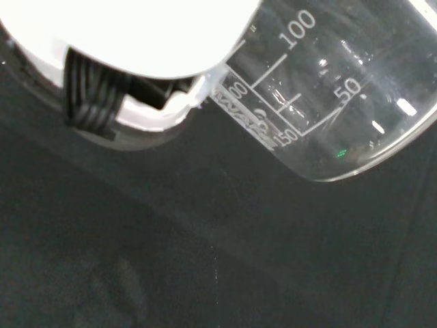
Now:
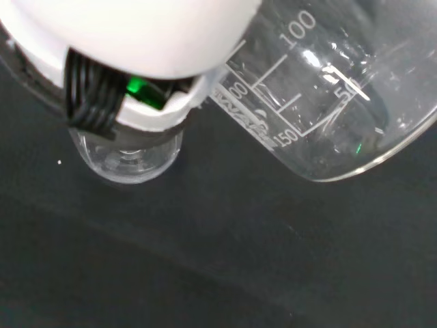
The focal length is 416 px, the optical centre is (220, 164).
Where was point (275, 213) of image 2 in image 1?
[215, 159]
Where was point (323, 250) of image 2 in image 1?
[247, 197]
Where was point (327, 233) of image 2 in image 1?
[253, 183]
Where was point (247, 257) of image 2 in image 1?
[184, 194]
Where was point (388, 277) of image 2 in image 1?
[291, 225]
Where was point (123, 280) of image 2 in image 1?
[66, 199]
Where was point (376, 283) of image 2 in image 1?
[281, 230]
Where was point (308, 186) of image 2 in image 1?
[247, 139]
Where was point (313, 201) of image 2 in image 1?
[248, 153]
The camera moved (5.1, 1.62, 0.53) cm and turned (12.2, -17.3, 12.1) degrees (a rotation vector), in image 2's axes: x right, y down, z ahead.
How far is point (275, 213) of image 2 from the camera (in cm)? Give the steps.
In image 1: (215, 159)
Lens distortion: small
With the camera's turn undone = (215, 159) rotated by (-12.2, 17.3, -12.1) degrees = (354, 238)
Shift in x = 354 − 275 = 79 px
Pixels from centre = 354 − 220 = 134 px
Depth = (focal length × move right − pixels from centre × move ahead) / shift = (416 × 5.1 − 134 × 0.53) / 79 = (2121.6 − 71.02) / 79 = 2050.58 / 79 = 26.0 cm
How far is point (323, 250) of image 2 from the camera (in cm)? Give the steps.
In image 1: (247, 197)
Lens distortion: small
With the camera's turn undone = (247, 197) rotated by (-12.2, 17.3, -12.1) degrees = (401, 273)
Shift in x = 401 − 323 = 78 px
Pixels from centre = 401 − 220 = 181 px
Depth = (focal length × move right − pixels from centre × move ahead) / shift = (416 × 5.1 − 181 × 0.53) / 78 = (2121.6 − 95.93) / 78 = 2025.67 / 78 = 26.0 cm
